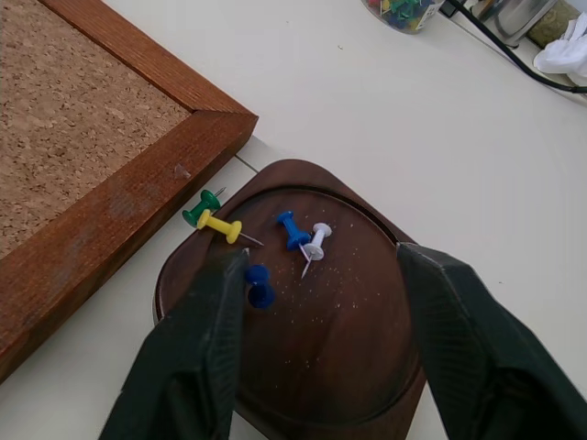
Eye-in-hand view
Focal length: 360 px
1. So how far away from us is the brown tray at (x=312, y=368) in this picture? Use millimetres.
The depth is 118 millimetres.
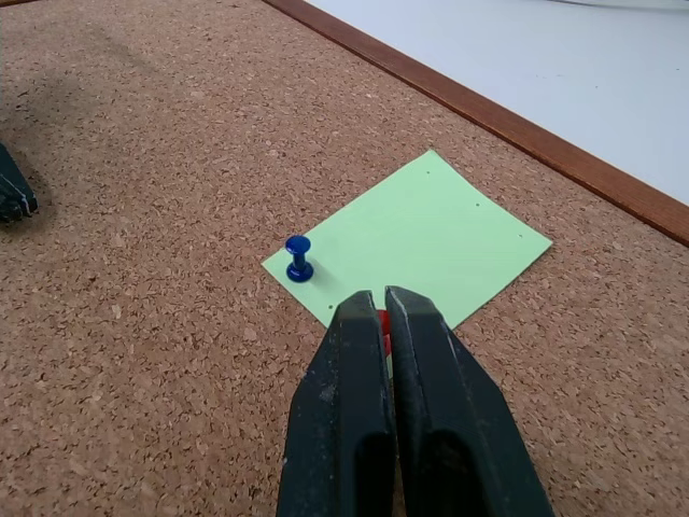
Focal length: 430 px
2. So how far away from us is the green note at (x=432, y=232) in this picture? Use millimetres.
The depth is 134 millimetres.
